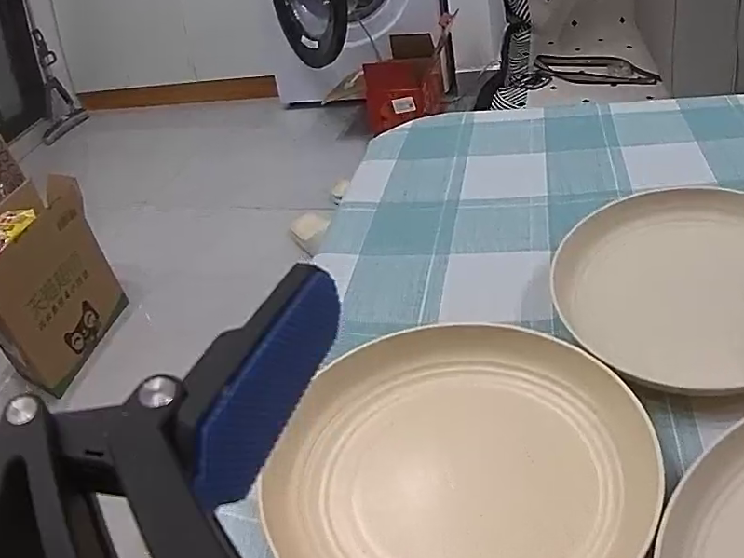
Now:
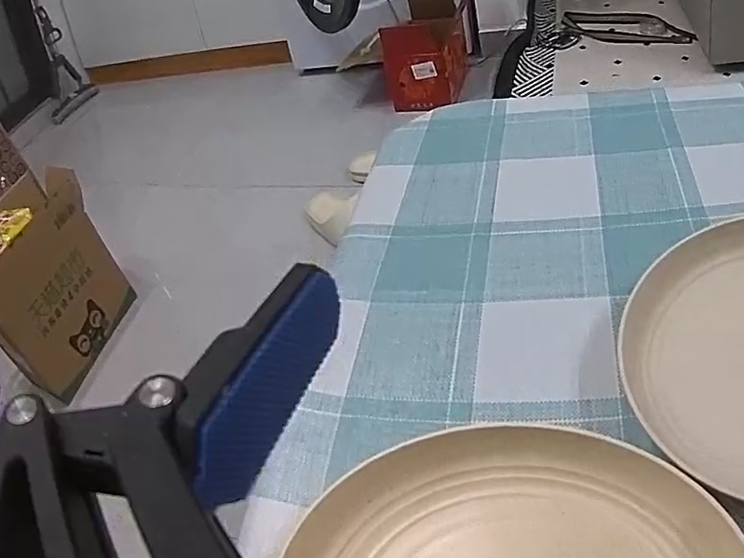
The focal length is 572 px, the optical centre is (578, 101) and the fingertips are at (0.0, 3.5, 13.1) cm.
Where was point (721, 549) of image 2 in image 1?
[626, 422]
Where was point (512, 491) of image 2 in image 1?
[462, 380]
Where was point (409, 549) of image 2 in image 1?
[374, 426]
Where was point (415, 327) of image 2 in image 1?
[394, 271]
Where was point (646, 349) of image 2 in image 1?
[575, 288]
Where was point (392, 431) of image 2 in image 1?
[370, 344]
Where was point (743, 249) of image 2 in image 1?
[658, 215]
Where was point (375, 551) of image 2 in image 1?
[342, 440]
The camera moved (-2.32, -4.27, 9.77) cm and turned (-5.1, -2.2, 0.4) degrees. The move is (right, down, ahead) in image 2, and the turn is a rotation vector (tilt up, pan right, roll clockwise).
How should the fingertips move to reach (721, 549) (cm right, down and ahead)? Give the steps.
Match in image 1: (626, 422)
Lens distortion: too large to triangulate
Estimated depth ≈ 17.1 cm
Right of the camera ≈ 5.7 cm
Down from the camera ≈ 17.8 cm
Offset = (right, down, depth) - fingertips = (5.7, 17.8, 17.1) - (0.0, 3.5, 13.1) = (5.7, 14.3, 4.0) cm
Between the fingers? no
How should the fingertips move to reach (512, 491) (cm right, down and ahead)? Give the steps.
Match in image 1: (462, 380)
Lens distortion: too large to triangulate
Estimated depth ≈ 21.3 cm
Right of the camera ≈ -3.0 cm
Down from the camera ≈ 17.6 cm
Offset = (right, down, depth) - fingertips = (-3.0, 17.6, 21.3) - (0.0, 3.5, 13.1) = (-3.0, 14.1, 8.2) cm
Between the fingers? no
